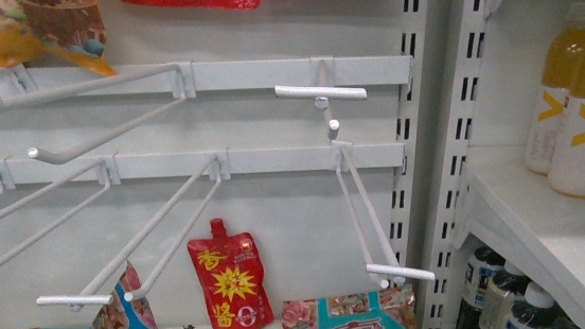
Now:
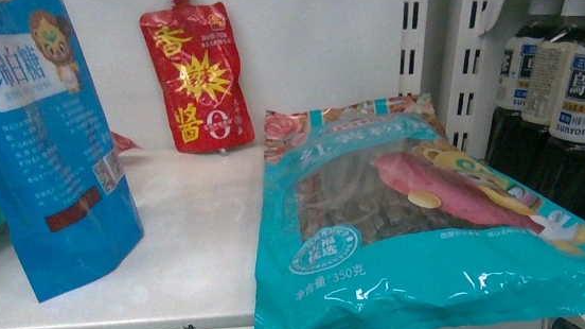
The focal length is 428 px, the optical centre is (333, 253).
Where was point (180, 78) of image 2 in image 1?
[217, 284]
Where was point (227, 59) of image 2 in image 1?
[253, 269]
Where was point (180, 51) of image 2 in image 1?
[218, 265]
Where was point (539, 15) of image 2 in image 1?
[491, 249]
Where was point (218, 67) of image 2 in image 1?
[247, 274]
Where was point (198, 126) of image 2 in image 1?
[231, 318]
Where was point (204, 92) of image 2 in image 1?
[235, 295]
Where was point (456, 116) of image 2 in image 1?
[432, 292]
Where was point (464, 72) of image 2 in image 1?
[438, 266]
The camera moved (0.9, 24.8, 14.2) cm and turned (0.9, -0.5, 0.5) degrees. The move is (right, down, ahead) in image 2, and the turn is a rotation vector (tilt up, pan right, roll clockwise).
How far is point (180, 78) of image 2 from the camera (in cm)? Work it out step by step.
In image 1: (217, 284)
Lens distortion: small
Corrected for the turn = (217, 284) rotated by (-0.9, 0.5, -0.5) degrees = (221, 292)
Disparity in y = 292 - 78 = 214 px
Pixels from centre = 292 - 253 = 39 px
Depth = (focal length * move down - pixels from centre * move ahead) / disparity = (428 * 24.8 - 39 * 14.2) / 214 = (10614.4 - 553.8) / 214 = 10060.6 / 214 = 47.0 cm
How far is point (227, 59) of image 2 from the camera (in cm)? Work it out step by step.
In image 1: (253, 269)
Lens distortion: small
Corrected for the turn = (253, 269) rotated by (-0.9, 0.5, -0.5) degrees = (257, 276)
Disparity in y = 276 - 59 = 217 px
Pixels from centre = 276 - 253 = 23 px
Depth = (focal length * move down - pixels from centre * move ahead) / disparity = (428 * 24.8 - 23 * 14.2) / 217 = (10614.4 - 326.6) / 217 = 10287.8 / 217 = 47.4 cm
